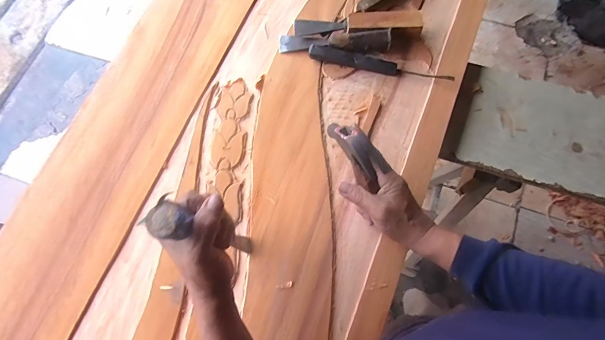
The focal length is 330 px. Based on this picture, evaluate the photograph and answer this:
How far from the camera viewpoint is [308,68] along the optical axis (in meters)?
0.58

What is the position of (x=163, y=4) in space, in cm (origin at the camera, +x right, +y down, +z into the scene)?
(-26.3, -31.4, 62.6)

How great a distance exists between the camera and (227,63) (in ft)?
1.91

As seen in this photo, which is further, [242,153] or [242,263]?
[242,153]

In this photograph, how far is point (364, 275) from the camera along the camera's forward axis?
475 mm

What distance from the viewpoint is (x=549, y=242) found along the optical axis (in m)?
1.35

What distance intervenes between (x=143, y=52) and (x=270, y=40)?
229 mm

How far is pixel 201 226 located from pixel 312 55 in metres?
0.37

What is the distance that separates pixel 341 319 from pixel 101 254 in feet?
1.23

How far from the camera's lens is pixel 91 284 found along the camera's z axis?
48.4 cm

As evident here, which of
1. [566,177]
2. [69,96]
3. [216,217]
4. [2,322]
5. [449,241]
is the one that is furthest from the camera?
[69,96]

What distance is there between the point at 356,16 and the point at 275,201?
354 millimetres

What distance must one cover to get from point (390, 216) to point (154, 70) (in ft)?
1.54

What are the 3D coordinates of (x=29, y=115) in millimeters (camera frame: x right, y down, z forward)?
(-1321, -263, 1585)

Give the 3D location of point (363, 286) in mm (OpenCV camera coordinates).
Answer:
(90, 169, 468)

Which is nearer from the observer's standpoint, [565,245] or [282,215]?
[282,215]

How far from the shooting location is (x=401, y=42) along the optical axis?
22.63 inches

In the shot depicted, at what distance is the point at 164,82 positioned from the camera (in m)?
0.57

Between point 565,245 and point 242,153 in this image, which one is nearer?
point 242,153

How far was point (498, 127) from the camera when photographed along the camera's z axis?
1.858ft

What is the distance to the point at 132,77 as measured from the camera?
57.1 cm

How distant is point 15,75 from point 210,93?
1.72 meters

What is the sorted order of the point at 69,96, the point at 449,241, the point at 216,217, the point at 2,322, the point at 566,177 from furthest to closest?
the point at 69,96
the point at 566,177
the point at 2,322
the point at 449,241
the point at 216,217
